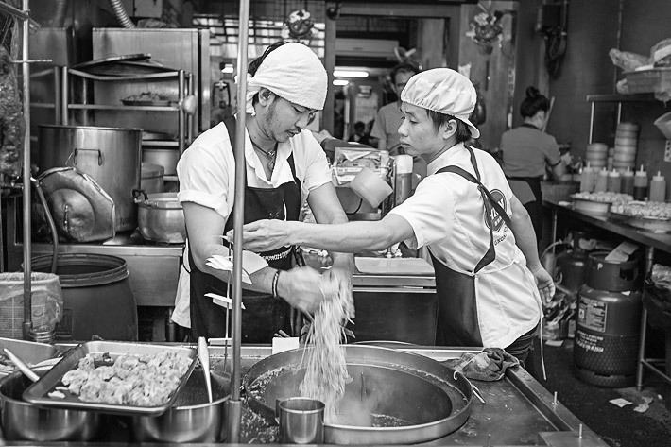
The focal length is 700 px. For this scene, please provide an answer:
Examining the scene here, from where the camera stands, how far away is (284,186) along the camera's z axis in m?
2.60

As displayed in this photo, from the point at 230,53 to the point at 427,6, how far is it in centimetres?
268

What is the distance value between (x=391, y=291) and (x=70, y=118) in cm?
299

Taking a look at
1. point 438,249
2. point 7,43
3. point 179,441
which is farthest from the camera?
point 7,43

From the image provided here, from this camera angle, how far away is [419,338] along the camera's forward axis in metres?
3.47

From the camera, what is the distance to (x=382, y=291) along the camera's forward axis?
11.2 ft

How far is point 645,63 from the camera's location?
5.46m

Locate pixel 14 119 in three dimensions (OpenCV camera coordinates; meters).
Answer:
(-1.13, -0.37, 2.49)

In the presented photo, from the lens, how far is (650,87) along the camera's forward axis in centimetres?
511

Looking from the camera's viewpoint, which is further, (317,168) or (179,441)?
(317,168)

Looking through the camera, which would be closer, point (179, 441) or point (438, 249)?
point (179, 441)

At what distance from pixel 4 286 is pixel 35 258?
136 cm

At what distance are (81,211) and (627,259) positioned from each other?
3626mm

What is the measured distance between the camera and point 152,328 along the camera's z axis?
4.04 meters

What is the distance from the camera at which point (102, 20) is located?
625 cm

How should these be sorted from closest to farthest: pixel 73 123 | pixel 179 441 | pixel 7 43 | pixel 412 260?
pixel 179 441 → pixel 7 43 → pixel 412 260 → pixel 73 123

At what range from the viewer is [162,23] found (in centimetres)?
610

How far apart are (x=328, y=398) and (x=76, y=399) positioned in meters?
0.68

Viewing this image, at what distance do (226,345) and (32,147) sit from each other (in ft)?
10.8

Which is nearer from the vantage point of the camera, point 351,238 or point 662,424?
point 351,238

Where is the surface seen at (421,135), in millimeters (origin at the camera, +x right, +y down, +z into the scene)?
(314, -319, 2549)

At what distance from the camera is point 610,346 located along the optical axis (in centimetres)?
479

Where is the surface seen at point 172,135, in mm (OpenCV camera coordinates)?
(-1278, -689, 5512)
